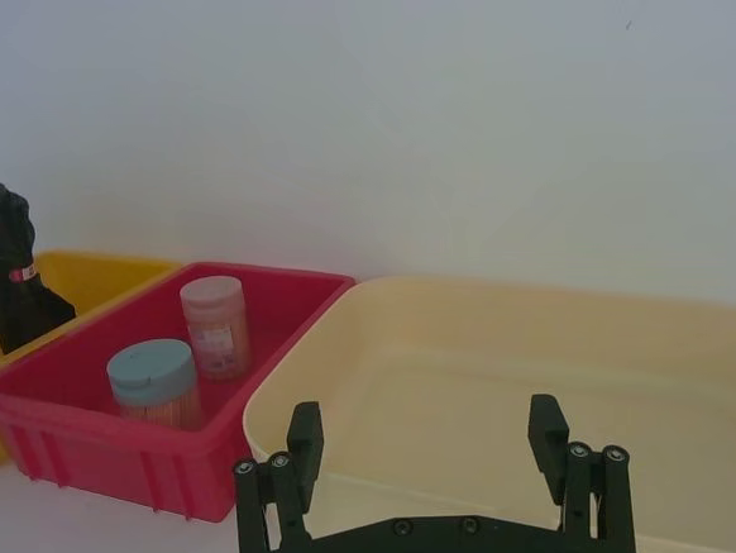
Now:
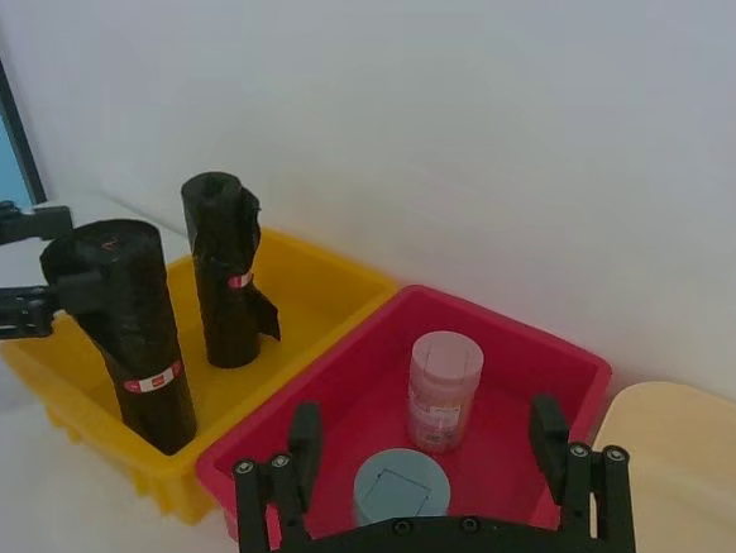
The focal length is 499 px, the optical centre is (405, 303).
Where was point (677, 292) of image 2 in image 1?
[379, 208]
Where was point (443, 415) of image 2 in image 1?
[217, 339]
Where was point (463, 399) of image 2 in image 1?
[230, 319]
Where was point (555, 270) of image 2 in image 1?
[298, 218]
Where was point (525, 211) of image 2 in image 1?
[262, 176]
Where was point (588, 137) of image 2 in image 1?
[283, 106]
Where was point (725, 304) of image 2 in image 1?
[410, 206]
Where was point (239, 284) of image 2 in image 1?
[21, 277]
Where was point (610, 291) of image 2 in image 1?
[339, 223]
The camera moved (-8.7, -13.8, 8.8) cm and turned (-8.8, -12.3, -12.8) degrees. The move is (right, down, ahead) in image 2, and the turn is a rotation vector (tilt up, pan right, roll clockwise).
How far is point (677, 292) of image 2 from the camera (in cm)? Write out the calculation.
Match in image 1: (379, 208)
Lens distortion: small
With the camera's turn undone = (379, 208) rotated by (8.8, 12.3, 12.8) degrees = (520, 132)
Parallax in y = 132 - 292 = -160 px
Pixels from centre = 132 - 303 = -171 px
Depth = (focal length × move down - pixels from centre × move ahead) / parallax = (499 × (-13.8) - (-171) × 8.8) / (-160) = (-6886.2 - (-1504.8)) / (-160) = -5381.4 / (-160) = 33.6 cm
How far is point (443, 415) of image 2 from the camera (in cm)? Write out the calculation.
Match in image 1: (217, 339)
Lens distortion: small
With the camera's turn undone = (217, 339) rotated by (8.8, 12.3, 12.8) degrees = (336, 234)
Parallax in y = 234 - 415 = -181 px
Pixels from centre = 234 - 303 = -69 px
Depth = (focal length × move down - pixels from centre × move ahead) / parallax = (499 × (-13.8) - (-69) × 8.8) / (-181) = (-6886.2 - (-607.2)) / (-181) = -6279 / (-181) = 34.7 cm
